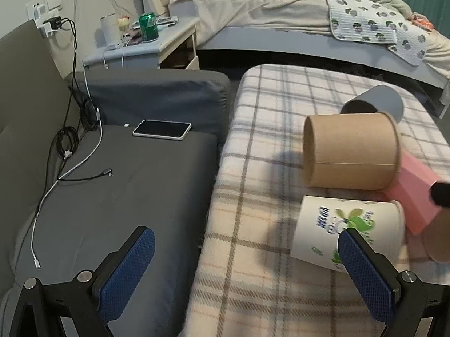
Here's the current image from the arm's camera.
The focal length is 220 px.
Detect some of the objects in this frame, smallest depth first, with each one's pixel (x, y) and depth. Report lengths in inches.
1. white paper cup: [321, 221], 5.9 in
2. brown cardboard cup: [359, 151], 7.1 in
3. gray cup: [379, 98], 9.7 in
4. smartphone: [176, 131], 22.9 in
5. green soda can: [148, 26], 25.0 in
6. white paper cup: [110, 28], 26.8 in
7. white nightstand: [174, 47], 31.6 in

